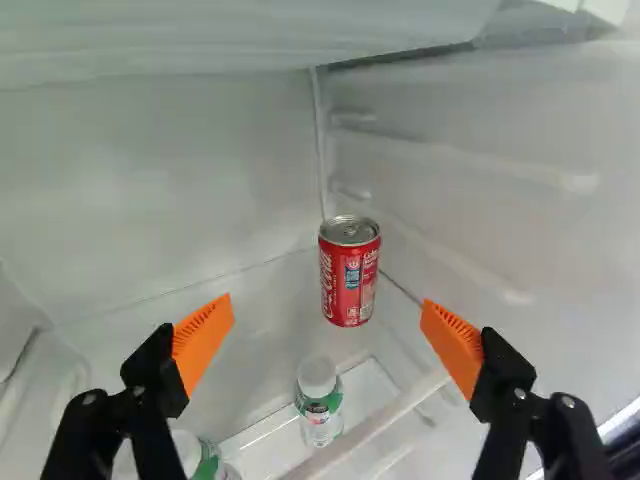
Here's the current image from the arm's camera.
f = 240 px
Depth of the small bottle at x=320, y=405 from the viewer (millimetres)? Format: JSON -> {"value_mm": 238}
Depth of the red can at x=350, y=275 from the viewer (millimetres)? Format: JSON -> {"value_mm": 208}
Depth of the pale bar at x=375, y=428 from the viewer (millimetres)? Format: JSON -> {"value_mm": 174}
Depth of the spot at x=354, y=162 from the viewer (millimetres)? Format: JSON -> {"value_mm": 299}
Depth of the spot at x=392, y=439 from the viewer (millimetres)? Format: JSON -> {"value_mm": 316}
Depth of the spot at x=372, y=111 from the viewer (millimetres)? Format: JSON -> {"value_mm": 248}
